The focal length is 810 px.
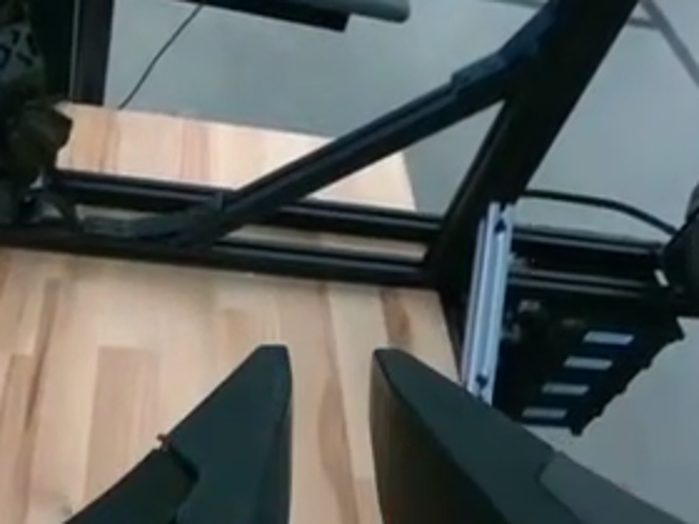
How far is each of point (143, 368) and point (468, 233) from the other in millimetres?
276

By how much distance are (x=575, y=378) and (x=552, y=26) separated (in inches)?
14.31

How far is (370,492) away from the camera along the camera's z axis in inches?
21.81

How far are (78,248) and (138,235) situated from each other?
4.7cm

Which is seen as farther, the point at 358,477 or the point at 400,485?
the point at 358,477

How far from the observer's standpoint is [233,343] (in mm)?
601

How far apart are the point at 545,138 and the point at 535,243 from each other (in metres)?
0.137

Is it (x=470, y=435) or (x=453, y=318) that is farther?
(x=453, y=318)

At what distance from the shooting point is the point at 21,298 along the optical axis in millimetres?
569

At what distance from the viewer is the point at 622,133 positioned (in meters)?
2.393

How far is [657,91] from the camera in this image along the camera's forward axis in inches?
103.68

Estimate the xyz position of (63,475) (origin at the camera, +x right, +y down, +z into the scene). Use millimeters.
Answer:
(-180, 134, 493)

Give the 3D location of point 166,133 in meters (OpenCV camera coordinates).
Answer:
(-0.173, -0.120, 0.741)

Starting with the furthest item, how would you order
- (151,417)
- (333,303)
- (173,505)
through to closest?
1. (333,303)
2. (151,417)
3. (173,505)

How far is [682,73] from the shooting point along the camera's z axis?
2.761 meters

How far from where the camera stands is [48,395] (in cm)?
52.6

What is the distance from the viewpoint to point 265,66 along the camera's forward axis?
6.858 ft

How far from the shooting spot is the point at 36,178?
575mm

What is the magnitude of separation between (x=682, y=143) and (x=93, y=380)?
2261 mm

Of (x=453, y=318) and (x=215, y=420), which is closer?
(x=215, y=420)

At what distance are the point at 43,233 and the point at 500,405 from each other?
46.7cm

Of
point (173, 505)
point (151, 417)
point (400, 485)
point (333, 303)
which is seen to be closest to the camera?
point (173, 505)

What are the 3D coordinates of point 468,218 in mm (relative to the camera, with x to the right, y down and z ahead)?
(91, -35, 652)
